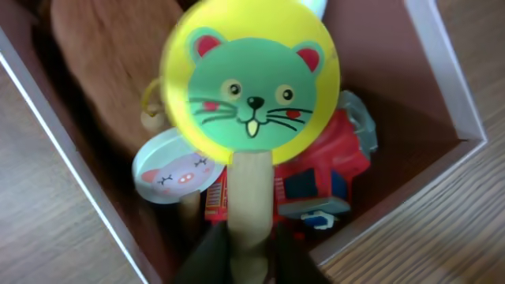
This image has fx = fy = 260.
is it lined up with the brown plush within 40 mm or not
True or false?

False.

Shift needed to aim at the pink pig disc, excluding any forward motion (mm)?

Left: 41 mm / up: 2 mm.

Looking at the image, does the red toy car sit to the right of the end effector? True or false?

True.

How far does the hand need to go straight ahead to be even with the brown plush (mm)?

41 mm.

Along the line the hand is pointing, how far ahead of the fingertips does the pink pig disc lie (mm)?

39 mm.

Robot, how far up or down in your own frame do you need to shift to line up with the red toy car (mm)?

Up: 4 mm.

